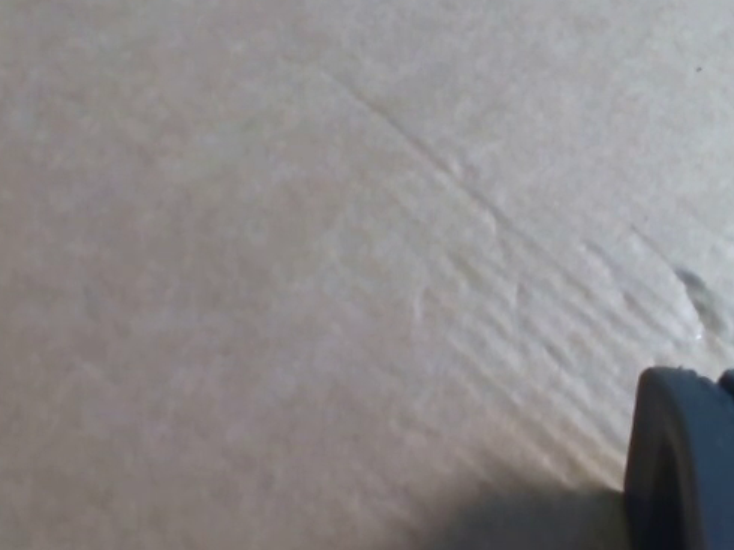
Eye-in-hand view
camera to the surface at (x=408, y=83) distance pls 14.7 cm
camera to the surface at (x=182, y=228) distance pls 12.4 cm
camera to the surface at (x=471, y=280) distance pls 12.9 cm
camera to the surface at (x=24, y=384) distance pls 11.0 cm
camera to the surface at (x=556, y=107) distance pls 15.0 cm
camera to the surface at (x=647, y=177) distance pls 14.6 cm
